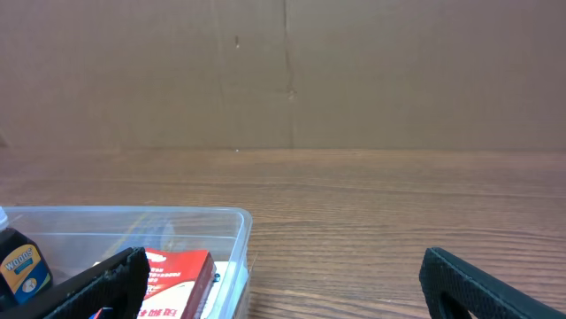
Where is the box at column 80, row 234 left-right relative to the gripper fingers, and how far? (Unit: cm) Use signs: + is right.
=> -22.7
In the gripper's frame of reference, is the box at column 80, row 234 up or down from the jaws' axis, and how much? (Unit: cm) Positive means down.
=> 13.9
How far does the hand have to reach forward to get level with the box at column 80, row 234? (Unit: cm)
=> 18.2
